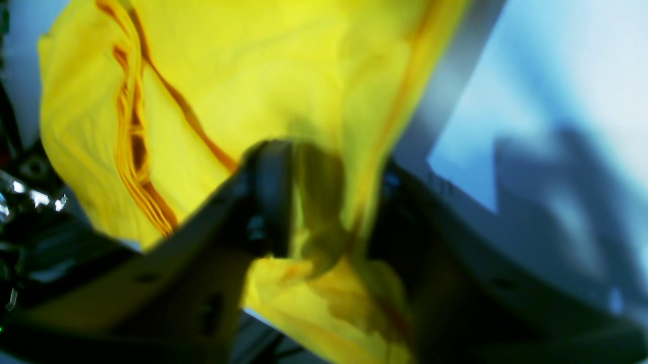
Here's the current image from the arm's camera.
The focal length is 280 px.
A string stretched from pixel 640,160 to pixel 629,18 would measure 1.4 inches.
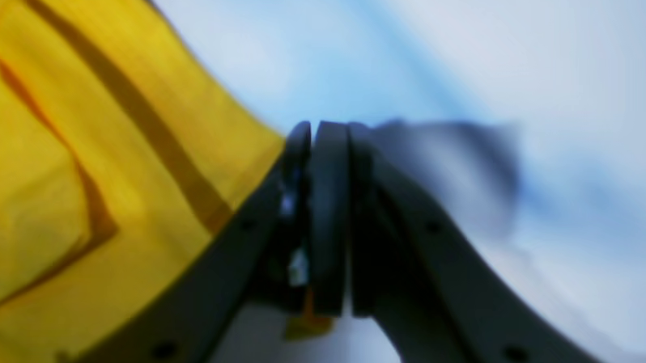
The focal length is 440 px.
A string stretched from pixel 329,100 to pixel 161,104 would measure 2.0 inches.
